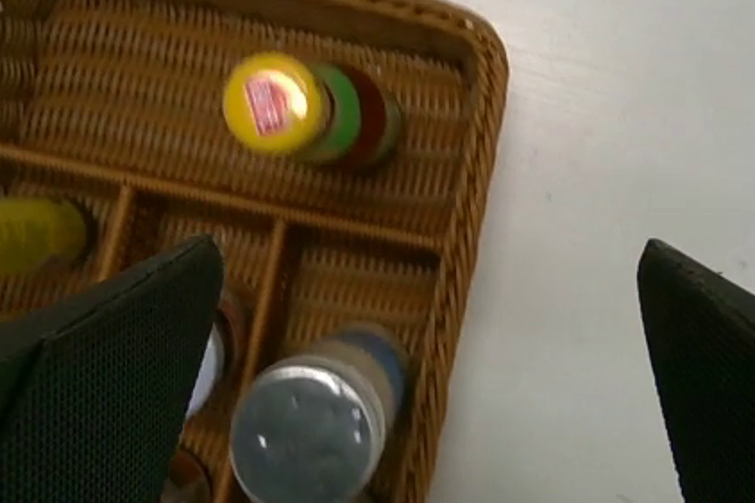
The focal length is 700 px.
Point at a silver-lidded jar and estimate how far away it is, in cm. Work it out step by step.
Position in the image: (315, 416)
Opposite edges: (253, 384), (383, 448)
Size in the image = sqrt((383 - 253)^2 + (448 - 384)^2) = 145 px
Real size: about 5.6 cm
Distance = focal length * real size / size in the image = 700 * 5.6 / 145 = 27.0 cm
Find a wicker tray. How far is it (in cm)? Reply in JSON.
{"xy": [101, 40], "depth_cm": 42.1}
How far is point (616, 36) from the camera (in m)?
0.436
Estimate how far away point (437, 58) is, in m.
0.418
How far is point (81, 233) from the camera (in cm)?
39.7
